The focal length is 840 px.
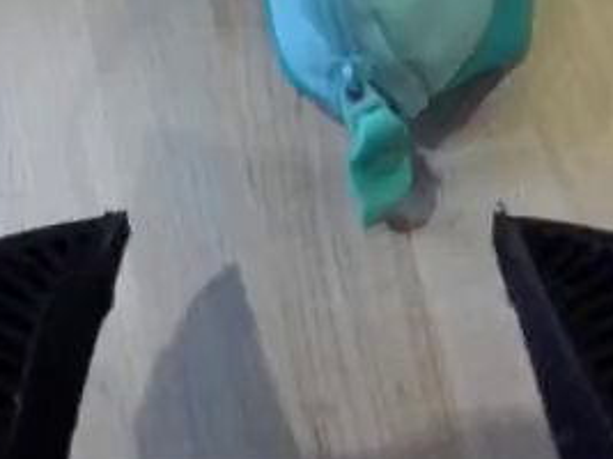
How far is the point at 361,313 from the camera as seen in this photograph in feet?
0.852

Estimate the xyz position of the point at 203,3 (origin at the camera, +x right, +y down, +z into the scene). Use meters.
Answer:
(-0.036, -0.079, 0.288)

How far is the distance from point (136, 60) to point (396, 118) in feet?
0.391

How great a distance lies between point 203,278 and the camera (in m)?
0.274

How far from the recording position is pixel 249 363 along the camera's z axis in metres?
0.266

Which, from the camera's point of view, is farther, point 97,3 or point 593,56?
point 97,3

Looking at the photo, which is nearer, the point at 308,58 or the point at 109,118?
the point at 308,58

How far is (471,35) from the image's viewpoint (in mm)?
223

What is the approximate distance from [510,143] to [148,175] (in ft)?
0.392

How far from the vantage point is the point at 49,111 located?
0.297 m

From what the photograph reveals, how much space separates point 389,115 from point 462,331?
0.250 ft

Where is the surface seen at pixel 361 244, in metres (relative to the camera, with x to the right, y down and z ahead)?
(0.017, 0.004, 0.263)

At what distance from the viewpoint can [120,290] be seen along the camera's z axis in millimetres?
280

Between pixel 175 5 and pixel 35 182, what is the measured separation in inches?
3.12

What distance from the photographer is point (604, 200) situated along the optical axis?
247mm

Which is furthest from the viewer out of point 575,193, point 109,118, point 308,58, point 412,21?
point 109,118

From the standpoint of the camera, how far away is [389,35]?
0.201m

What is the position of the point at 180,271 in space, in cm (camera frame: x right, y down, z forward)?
(-4.1, 1.4, 27.6)

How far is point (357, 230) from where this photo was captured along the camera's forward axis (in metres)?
0.264

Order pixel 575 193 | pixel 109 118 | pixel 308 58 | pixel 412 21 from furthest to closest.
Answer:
pixel 109 118, pixel 575 193, pixel 308 58, pixel 412 21

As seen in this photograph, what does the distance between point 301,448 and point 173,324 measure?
2.22 inches

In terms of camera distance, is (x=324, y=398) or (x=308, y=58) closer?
(x=308, y=58)

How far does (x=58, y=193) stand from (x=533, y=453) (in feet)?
0.572
